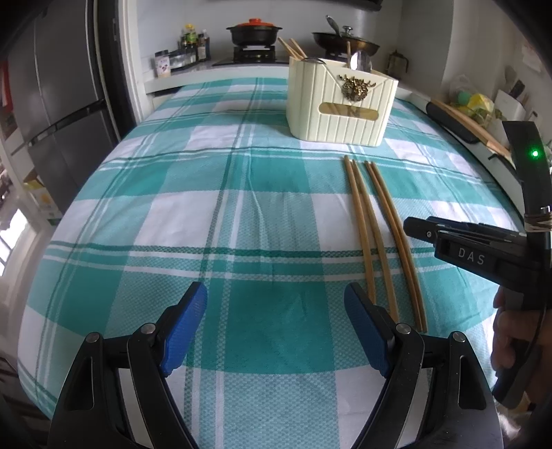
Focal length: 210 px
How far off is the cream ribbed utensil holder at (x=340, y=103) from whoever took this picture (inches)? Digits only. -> 10.2
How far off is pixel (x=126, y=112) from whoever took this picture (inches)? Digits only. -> 22.4
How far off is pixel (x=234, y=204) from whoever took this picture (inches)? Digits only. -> 8.4
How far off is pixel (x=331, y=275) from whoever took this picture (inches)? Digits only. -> 6.6
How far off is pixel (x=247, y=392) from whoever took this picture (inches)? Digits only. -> 4.2
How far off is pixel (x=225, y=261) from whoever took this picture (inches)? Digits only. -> 6.7
